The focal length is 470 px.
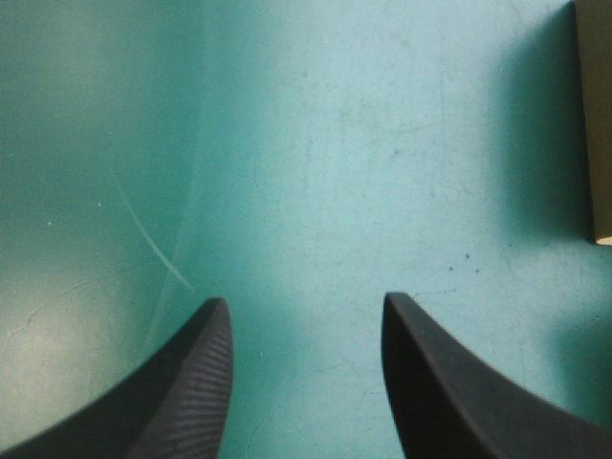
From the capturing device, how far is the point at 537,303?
293mm

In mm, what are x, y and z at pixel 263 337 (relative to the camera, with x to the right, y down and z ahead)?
(-22, 75, 271)

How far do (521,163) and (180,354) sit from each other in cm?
28.5

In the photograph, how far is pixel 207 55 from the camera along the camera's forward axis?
1.004 feet

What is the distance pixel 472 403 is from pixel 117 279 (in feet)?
0.780

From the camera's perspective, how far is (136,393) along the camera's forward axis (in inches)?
3.02

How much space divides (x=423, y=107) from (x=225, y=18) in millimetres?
143

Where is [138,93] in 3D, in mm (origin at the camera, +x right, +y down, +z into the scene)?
(-102, -70, 295)

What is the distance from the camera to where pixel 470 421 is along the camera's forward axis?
0.066 meters

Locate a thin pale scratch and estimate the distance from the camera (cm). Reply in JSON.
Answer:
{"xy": [153, 244], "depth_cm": 27.6}

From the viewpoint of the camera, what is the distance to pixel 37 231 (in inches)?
10.67

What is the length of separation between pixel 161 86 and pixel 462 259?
217mm

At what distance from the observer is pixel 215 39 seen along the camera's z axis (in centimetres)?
30.9

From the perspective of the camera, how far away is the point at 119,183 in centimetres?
28.2

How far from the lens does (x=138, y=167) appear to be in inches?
11.24
